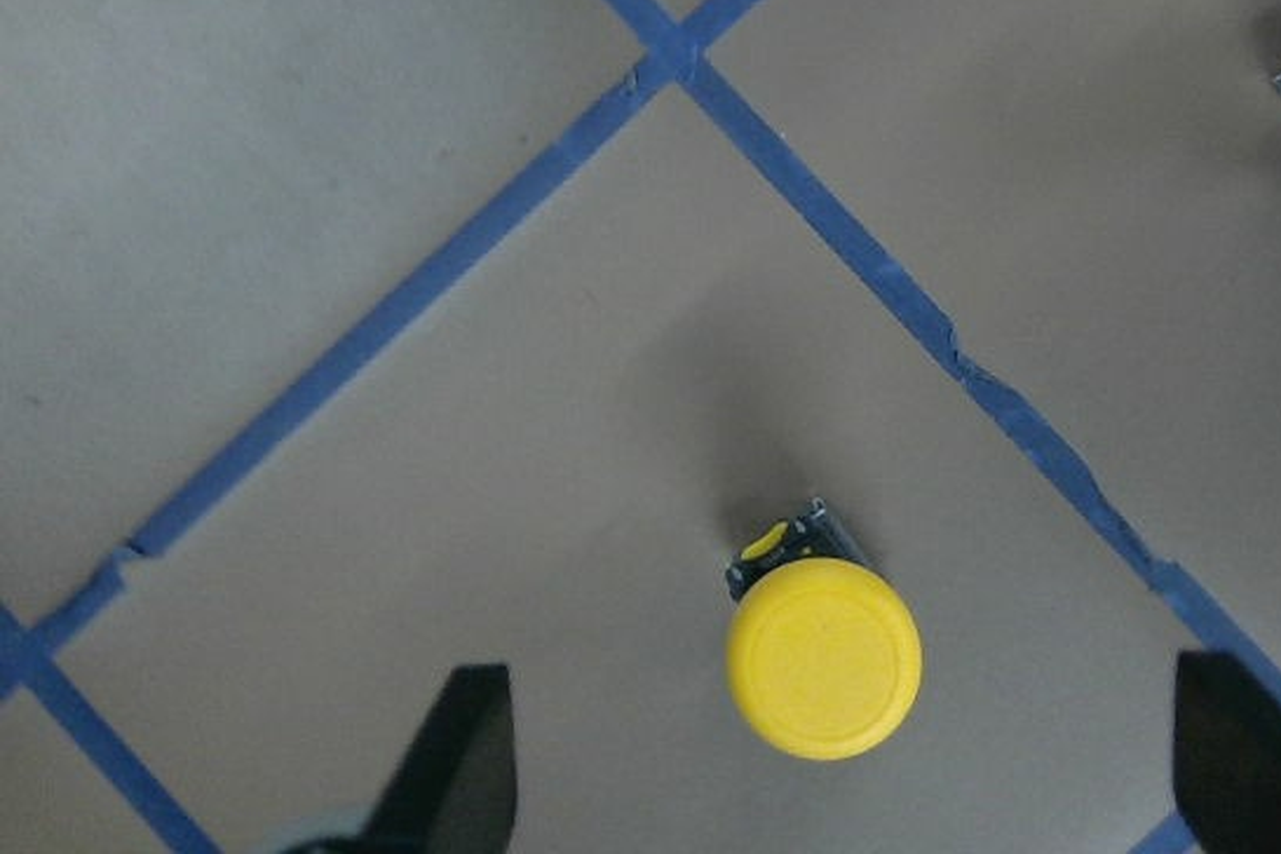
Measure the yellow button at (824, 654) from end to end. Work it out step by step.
Actual size ≈ 4.2 cm
Edge pixels: (824, 559), (824, 758)
Apparent size = 758 - 559 = 199 px
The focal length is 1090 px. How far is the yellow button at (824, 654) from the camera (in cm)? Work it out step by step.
Depth = focal length × actual size / apparent size = 1090 × 4.2 / 199 = 23.0 cm
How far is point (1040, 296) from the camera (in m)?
0.291
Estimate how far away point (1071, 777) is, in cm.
28.7
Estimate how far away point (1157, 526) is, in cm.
28.8
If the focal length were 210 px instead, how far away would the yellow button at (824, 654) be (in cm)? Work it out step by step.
Depth = focal length × actual size / apparent size = 210 × 4.2 / 199 = 4.4 cm
